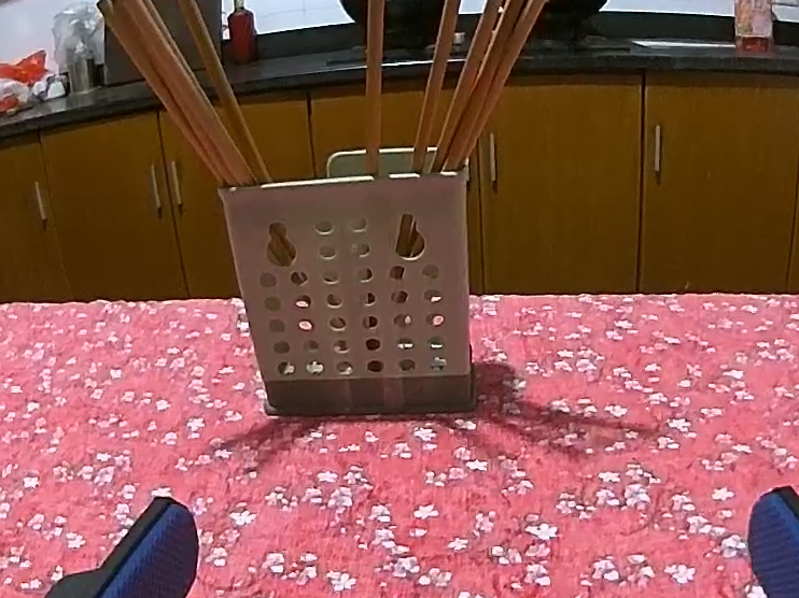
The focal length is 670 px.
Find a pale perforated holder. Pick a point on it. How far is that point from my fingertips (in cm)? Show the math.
Where the fingertips would meet: pixel (480, 490), depth ~ 12.9 cm
Pale perforated holder: pixel (353, 272), depth ~ 35.1 cm
Ahead = object depth - fingertip depth = 35.1 - 12.9 = 22.2 cm
Right of the fingertips ~ -6.6 cm
Down from the fingertips ~ -5.5 cm
Total distance = sqrt(ahead**2 + right**2 + down**2) = sqrt(22.2**2 + (-6.6)**2 + (-5.5)**2) = 23.8 cm
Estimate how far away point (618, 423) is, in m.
0.37
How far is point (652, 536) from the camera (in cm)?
28.3
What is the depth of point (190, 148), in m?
1.44
